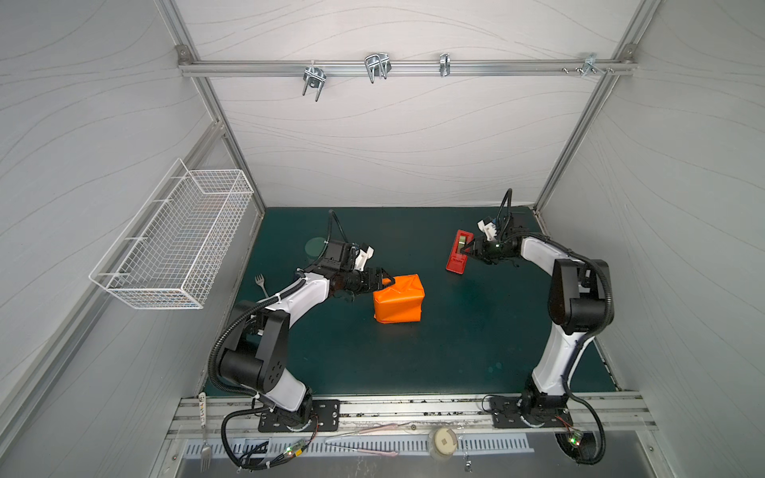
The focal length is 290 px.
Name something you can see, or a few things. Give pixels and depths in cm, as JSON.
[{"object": "silver metal fork", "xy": [259, 279], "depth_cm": 99.9}]
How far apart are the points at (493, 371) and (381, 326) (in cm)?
34.4
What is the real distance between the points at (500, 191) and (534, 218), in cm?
18.3
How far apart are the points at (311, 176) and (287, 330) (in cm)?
79.4
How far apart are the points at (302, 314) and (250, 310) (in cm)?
12.9
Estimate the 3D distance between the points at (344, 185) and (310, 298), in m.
0.696
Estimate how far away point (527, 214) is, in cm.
125.7
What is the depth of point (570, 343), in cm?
57.1
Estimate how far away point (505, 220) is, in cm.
86.0
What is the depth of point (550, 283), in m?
0.585
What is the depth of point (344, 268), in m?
0.786
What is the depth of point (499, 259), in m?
0.881
